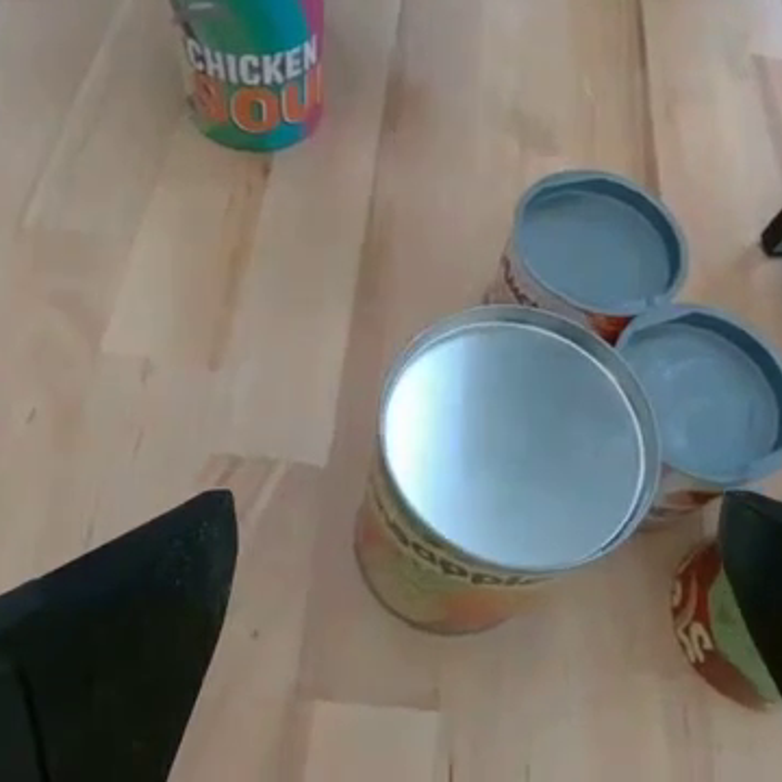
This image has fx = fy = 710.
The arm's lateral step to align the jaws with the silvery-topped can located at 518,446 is 0.5 in to the right.
